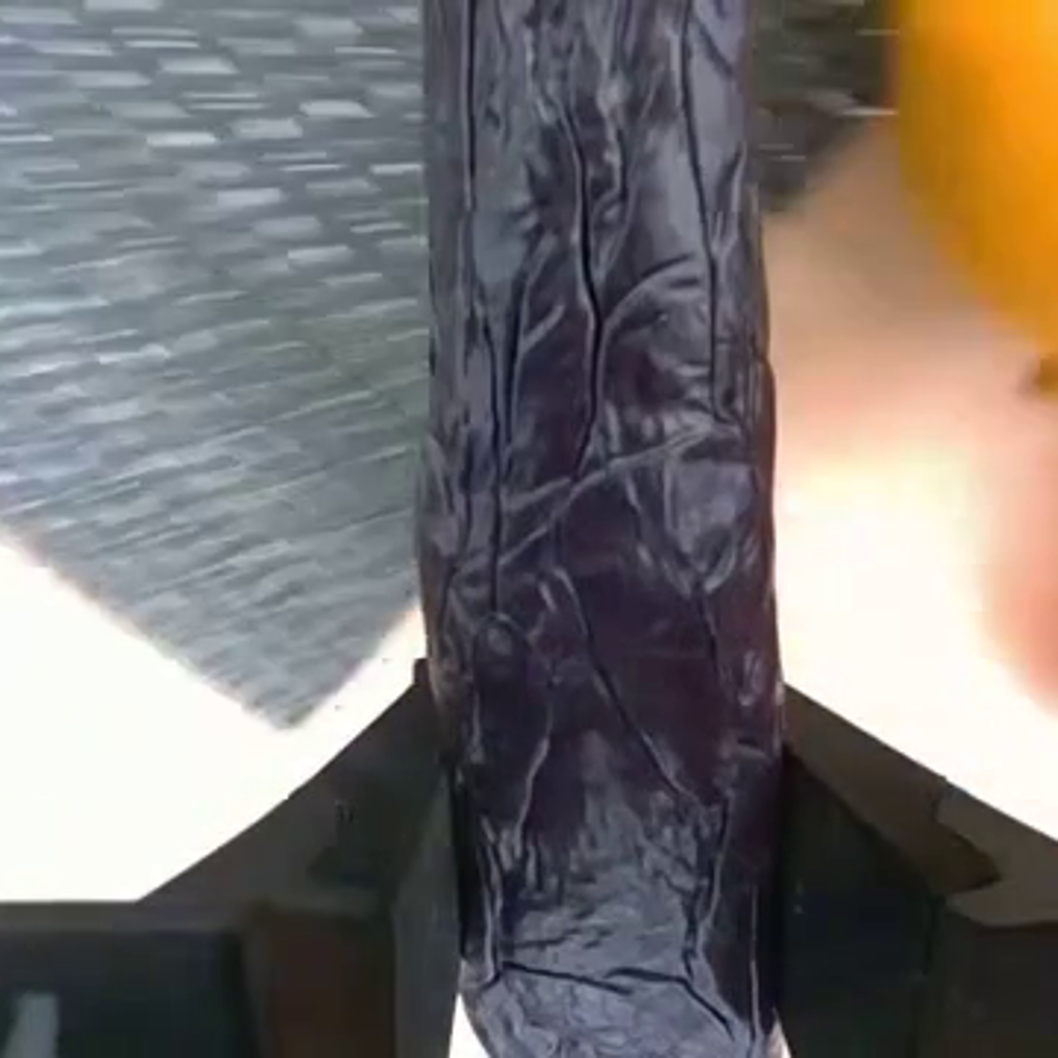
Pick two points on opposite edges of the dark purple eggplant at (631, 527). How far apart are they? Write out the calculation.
Real span ~ 3.0 cm
Endpoints: (418, 534), (770, 523)
Span in pixels = sqrt((770 - 418)**2 + (534 - 523)**2) = 352 px
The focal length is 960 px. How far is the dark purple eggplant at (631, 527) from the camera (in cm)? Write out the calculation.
Distance from the camera = focal length * real span / span in pixels = 960 * 3.0 / 352 = 8.2 cm
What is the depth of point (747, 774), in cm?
8.0
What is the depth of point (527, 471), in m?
0.077
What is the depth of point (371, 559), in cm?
13.8
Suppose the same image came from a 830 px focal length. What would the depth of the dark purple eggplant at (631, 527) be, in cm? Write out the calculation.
Distance from the camera = focal length * real span / span in pixels = 830 * 3.0 / 352 = 7.1 cm
